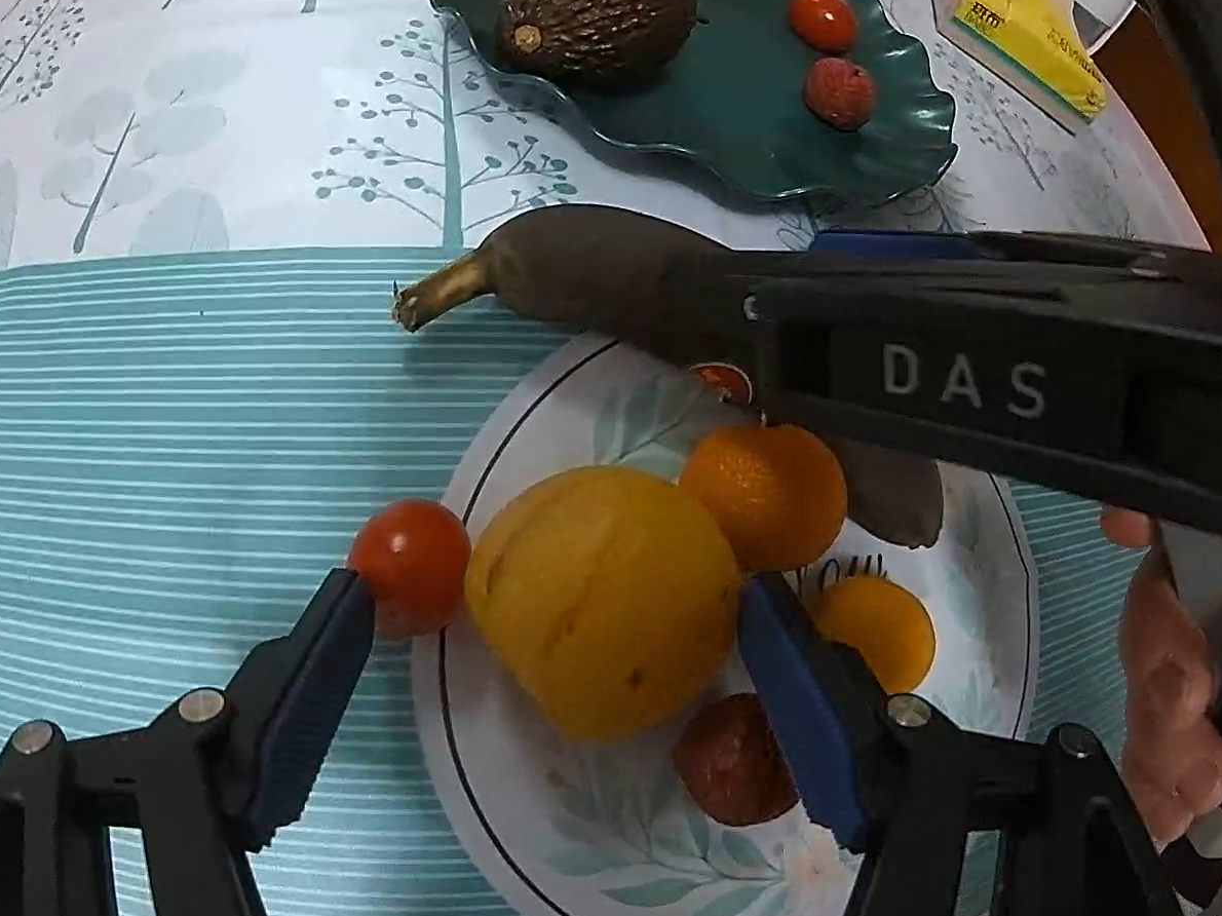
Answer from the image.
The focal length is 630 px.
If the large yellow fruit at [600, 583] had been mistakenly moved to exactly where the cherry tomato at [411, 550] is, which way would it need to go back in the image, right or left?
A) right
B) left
A

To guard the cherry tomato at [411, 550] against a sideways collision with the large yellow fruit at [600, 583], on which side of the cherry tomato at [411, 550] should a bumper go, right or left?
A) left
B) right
B

